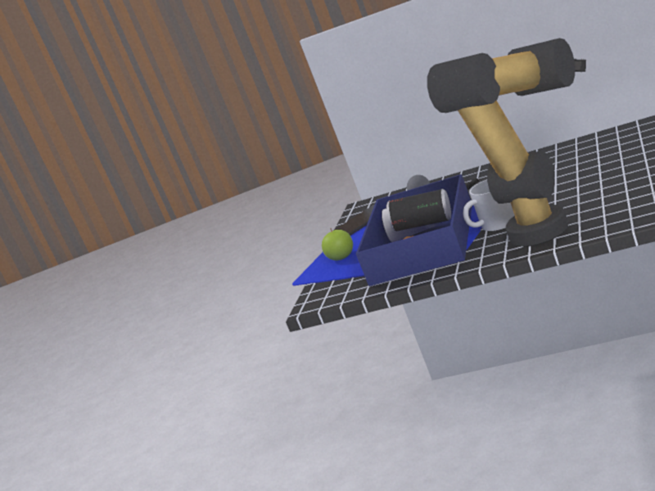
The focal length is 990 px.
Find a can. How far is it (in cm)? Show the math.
Pixel: (418, 210)
Endpoints: (388, 217), (448, 204)
Apparent size = √((448 - 388)² + (217 - 204)²) = 61 px
True size ≈ 12.7 cm
Depth = focal length × true size / apparent size = 990 × 12.7 / 61 = 206.1 cm
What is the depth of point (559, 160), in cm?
223.5
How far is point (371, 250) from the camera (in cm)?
193.5
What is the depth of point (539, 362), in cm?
275.2
